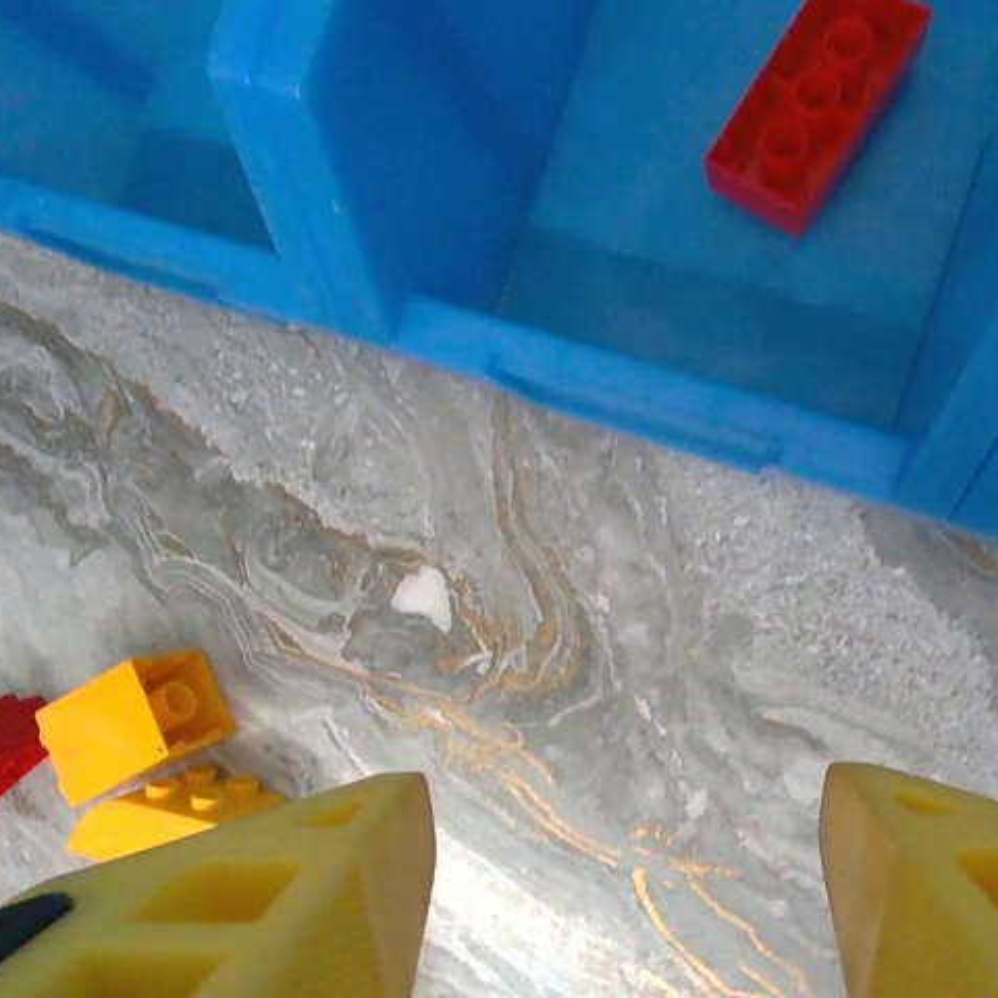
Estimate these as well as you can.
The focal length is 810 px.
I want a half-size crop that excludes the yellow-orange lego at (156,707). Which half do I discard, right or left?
left
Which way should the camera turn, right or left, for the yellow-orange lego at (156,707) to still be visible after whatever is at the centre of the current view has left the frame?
left
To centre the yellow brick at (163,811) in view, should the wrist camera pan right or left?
left
